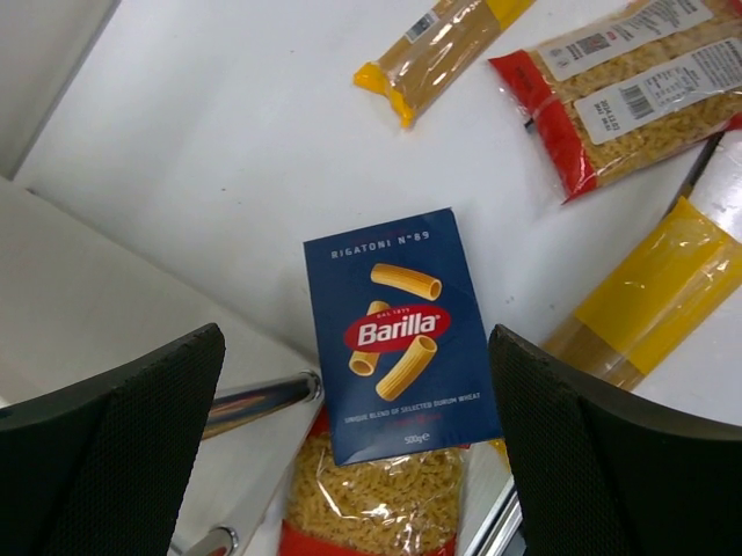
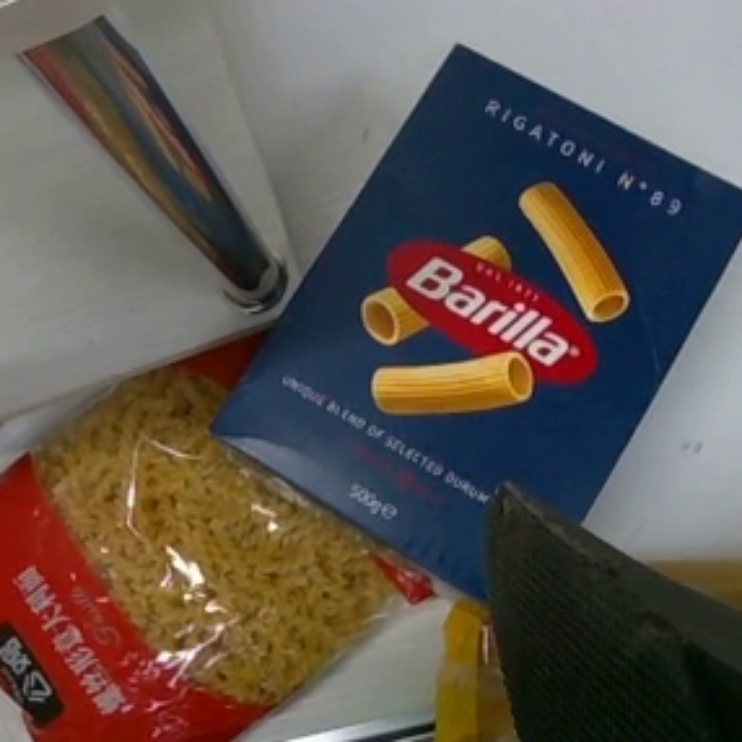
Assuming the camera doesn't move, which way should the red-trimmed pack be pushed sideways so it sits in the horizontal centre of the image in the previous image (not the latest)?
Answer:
left
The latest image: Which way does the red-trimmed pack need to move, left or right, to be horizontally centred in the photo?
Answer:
right
